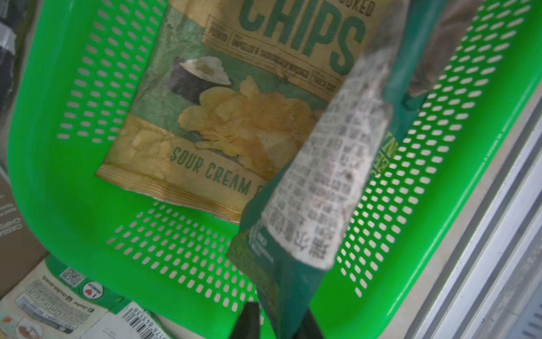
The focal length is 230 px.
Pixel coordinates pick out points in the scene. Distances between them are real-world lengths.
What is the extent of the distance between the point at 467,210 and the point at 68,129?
1.183 feet

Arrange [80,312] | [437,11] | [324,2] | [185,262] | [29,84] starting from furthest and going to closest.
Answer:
1. [80,312]
2. [324,2]
3. [185,262]
4. [29,84]
5. [437,11]

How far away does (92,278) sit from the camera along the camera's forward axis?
145mm

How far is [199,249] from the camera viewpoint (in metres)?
0.192

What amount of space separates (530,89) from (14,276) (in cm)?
43.8

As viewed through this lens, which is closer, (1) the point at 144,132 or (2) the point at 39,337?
(1) the point at 144,132

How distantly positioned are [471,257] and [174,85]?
1.105 ft

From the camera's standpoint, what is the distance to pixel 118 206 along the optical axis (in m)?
0.181

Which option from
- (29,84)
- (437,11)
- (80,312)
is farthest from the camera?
(80,312)

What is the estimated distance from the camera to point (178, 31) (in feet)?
0.601

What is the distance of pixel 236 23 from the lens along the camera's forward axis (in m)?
0.196

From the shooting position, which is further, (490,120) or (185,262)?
(185,262)

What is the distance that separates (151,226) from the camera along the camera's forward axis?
0.185m

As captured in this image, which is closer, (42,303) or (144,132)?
(144,132)

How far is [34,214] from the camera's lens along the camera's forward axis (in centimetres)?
14.2

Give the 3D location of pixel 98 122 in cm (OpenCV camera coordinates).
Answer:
(-12.8, -3.2, 16.7)

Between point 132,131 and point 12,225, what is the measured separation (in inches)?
6.46

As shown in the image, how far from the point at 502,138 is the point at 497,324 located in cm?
23.8

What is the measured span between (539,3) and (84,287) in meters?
0.409

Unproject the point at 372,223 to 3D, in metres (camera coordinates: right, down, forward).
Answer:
(0.077, 0.039, 0.176)

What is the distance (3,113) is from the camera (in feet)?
0.720

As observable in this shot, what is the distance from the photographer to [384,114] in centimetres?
6.4

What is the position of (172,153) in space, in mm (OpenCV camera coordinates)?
(-82, -12, 188)
